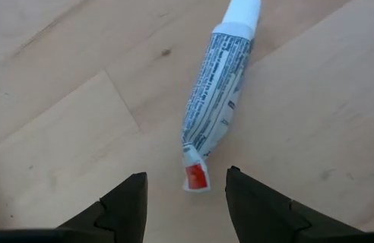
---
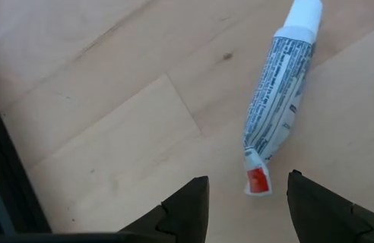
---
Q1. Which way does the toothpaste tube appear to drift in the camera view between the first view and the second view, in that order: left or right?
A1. right

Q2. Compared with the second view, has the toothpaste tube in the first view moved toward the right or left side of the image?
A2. left

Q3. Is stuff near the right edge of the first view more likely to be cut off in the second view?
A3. yes

